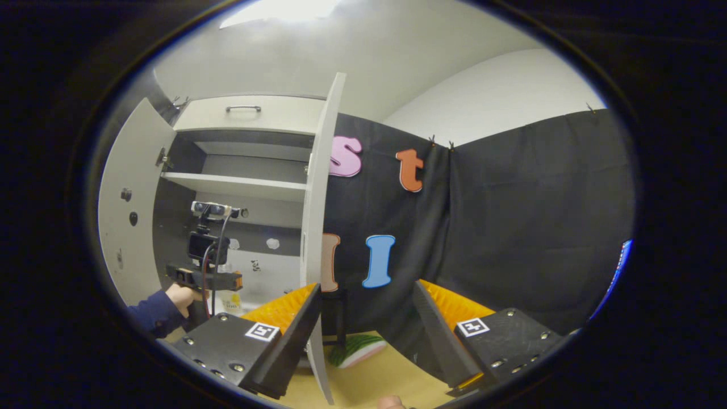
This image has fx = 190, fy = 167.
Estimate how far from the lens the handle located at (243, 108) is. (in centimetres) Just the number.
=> 36.3
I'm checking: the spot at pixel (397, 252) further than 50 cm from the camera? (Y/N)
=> Y.
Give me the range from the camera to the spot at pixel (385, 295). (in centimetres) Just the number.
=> 82.0
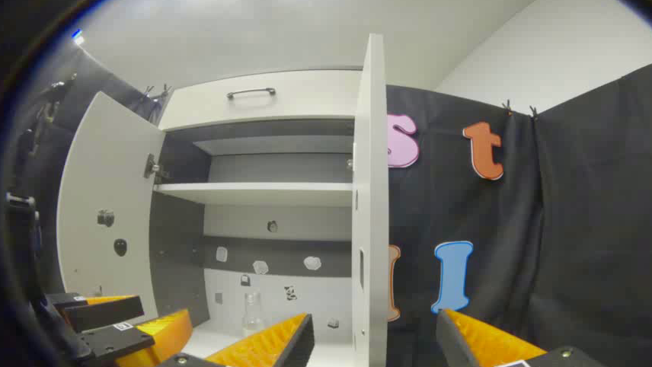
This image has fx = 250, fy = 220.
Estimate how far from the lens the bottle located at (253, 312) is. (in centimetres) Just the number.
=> 55.2
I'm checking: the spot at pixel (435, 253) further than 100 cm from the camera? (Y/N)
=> N.
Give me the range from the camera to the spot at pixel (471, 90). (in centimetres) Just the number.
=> 153.5
